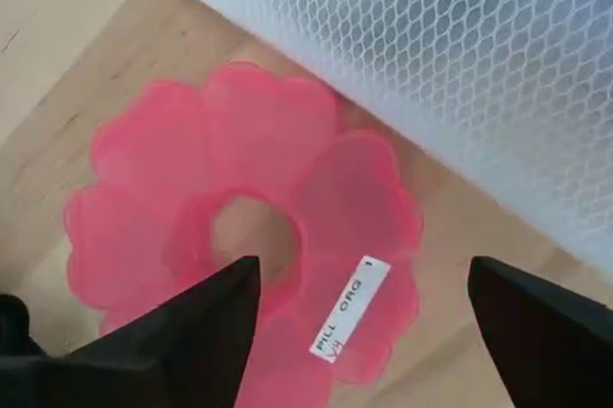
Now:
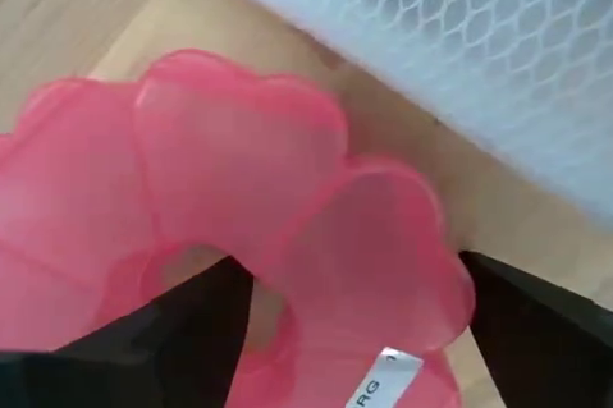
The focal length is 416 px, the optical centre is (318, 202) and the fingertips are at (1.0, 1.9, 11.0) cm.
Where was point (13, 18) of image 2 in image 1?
[138, 75]
